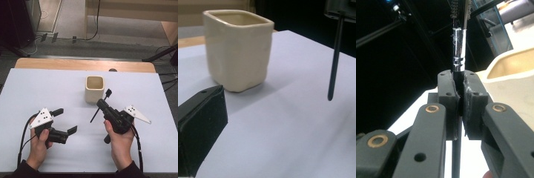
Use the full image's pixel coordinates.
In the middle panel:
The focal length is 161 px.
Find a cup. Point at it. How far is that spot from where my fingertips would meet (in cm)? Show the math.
Where the fingertips would meet: at (303, 98), depth ≈ 11.2 cm
Cup: at (237, 47), depth ≈ 21.0 cm
Forward = object depth − fingertip depth = 21.0 − 11.2 = 9.8 cm
Right of the fingertips ≈ -7.7 cm
Down from the fingertips ≈ -6.0 cm
Total distance = √(forward² + right² + down²) = √(9.8² + (-7.7)² + (-6.0)²) = 13.8 cm
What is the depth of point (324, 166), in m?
0.19
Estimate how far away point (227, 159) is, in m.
0.17
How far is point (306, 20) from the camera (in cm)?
108.9
